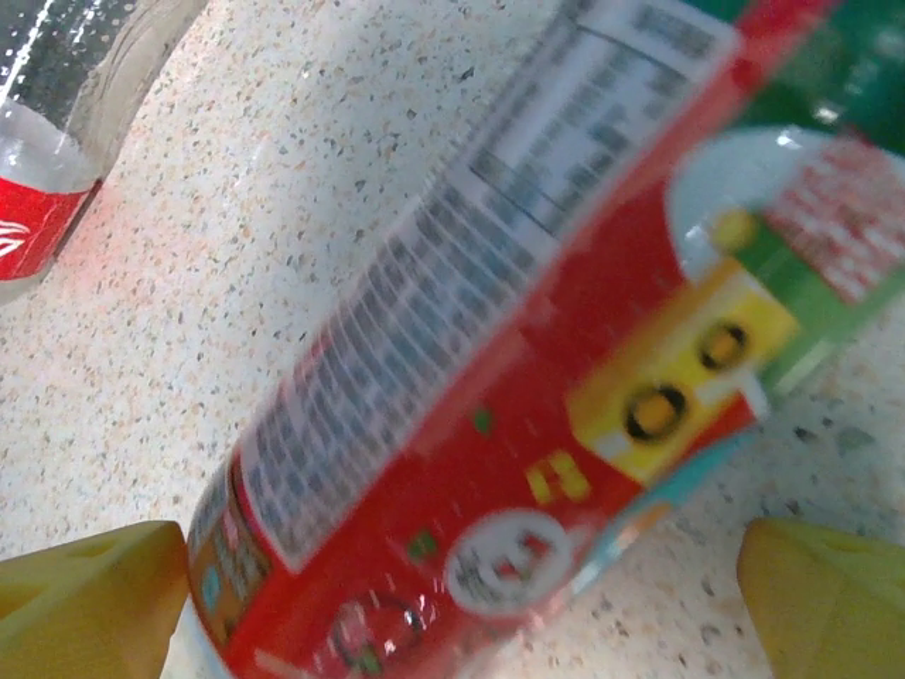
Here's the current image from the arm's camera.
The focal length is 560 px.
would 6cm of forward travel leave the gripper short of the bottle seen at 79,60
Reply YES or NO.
YES
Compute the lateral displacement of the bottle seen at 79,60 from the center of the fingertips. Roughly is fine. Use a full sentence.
The lateral move that lines the hand up with the bottle seen at 79,60 is 14cm to the left.
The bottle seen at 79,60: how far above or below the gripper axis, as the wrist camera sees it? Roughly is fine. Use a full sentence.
In the end effector frame, the vertical misalignment between the approach axis and the bottle seen at 79,60 is 8cm up.
